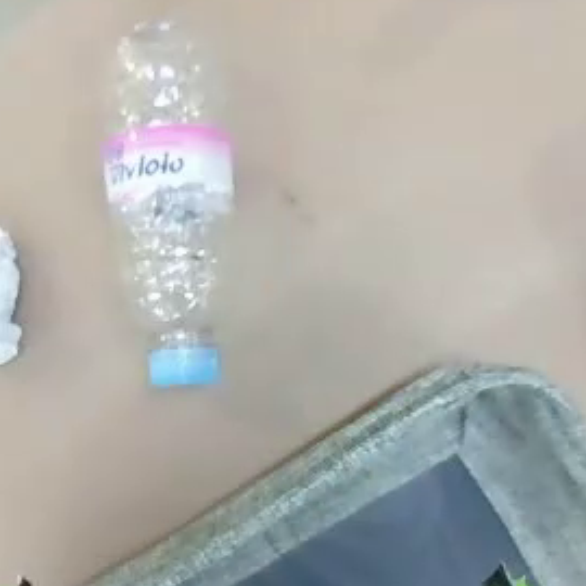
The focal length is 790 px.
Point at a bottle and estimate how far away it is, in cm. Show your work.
Pixel: (168, 155)
Edges: (108, 207), (230, 201)
Size in pixels = sqrt((230 - 108)**2 + (207 - 201)**2) = 122 px
Physical size ~ 5.5 cm
Distance from the camera = focal length * physical size / size in pixels = 790 * 5.5 / 122 = 35.6 cm
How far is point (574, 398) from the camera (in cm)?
35.5
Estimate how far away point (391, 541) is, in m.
0.365
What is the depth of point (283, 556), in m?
0.372
